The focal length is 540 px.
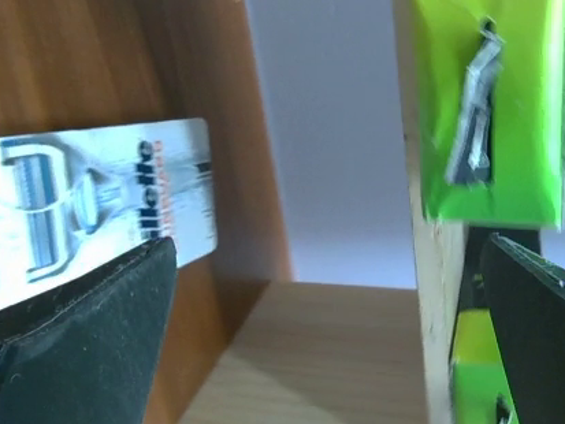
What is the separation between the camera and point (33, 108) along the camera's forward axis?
305 mm

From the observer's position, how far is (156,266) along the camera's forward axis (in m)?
0.14

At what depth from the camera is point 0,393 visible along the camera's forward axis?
7.7 cm

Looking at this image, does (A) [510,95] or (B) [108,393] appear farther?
(A) [510,95]

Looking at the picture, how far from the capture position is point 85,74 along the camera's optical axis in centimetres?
33.8

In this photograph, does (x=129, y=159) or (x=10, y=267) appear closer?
(x=10, y=267)

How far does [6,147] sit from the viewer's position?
268 mm

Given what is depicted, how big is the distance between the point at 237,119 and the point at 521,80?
1.196 ft

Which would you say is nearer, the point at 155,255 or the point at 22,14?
the point at 155,255

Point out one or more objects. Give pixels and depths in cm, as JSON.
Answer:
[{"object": "card", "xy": [89, 209], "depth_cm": 31.7}]

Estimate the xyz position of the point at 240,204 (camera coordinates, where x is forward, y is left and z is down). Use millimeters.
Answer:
(523, 40, -8)

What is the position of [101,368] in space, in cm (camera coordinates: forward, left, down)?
(10.8, 3.4, 3.0)

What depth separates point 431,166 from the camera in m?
0.20

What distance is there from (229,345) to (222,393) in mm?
59

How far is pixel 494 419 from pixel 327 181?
324 mm

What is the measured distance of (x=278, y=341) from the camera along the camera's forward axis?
1.641 feet

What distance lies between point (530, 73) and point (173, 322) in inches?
13.14

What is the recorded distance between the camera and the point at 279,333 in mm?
510
